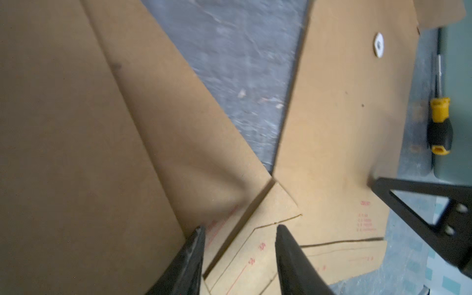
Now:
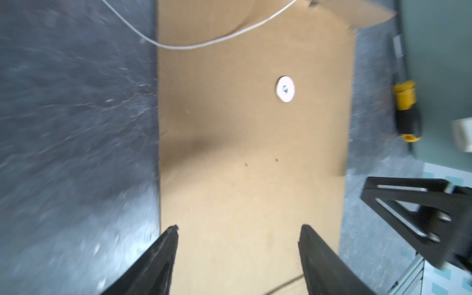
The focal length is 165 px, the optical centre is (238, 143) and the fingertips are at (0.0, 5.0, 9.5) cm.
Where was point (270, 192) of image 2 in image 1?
[354, 133]
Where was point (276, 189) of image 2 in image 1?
[357, 133]
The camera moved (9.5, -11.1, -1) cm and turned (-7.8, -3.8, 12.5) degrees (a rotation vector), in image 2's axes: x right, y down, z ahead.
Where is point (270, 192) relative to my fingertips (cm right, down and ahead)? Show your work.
Same point in image 1: (354, 133)
Lens distortion: small
Corrected for the turn = (354, 133) rotated by (7.8, 3.8, -12.5) degrees = (367, 81)
Disparity in y = 81 - 192 = -111 px
Pixels from centre = 81 - 143 = -62 px
Depth = (focal length · move down - pixels from centre · move ahead) / disparity = (165 · (-11.1) - (-62) · (-1)) / (-111) = (-1831.5 - 62) / (-111) = -1893.5 / (-111) = 17.1 cm
Right of the camera ≈ 3.3 cm
Down from the camera ≈ 4.7 cm
From the fingertips = (right, down, depth) - fingertips = (3.3, 4.7, 17.1) - (0.0, 5.0, 9.5) = (3.3, -0.3, 7.6) cm
Would the fingertips close on that exact spot? no
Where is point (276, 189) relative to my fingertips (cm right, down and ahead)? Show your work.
Same point in image 1: (357, 133)
Lens distortion: small
Corrected for the turn = (357, 133) rotated by (7.8, 3.8, -12.5) degrees = (370, 80)
Disparity in y = 80 - 189 = -109 px
Pixels from centre = 80 - 143 = -63 px
Depth = (focal length · move down - pixels from centre · move ahead) / disparity = (165 · (-11.1) - (-63) · (-1)) / (-109) = (-1831.5 - 63) / (-109) = -1894.5 / (-109) = 17.4 cm
Right of the camera ≈ 4.0 cm
Down from the camera ≈ 4.5 cm
From the fingertips = (right, down, depth) - fingertips = (4.0, 4.5, 17.4) - (0.0, 5.0, 9.5) = (4.0, -0.5, 7.9) cm
Would the fingertips close on that exact spot? no
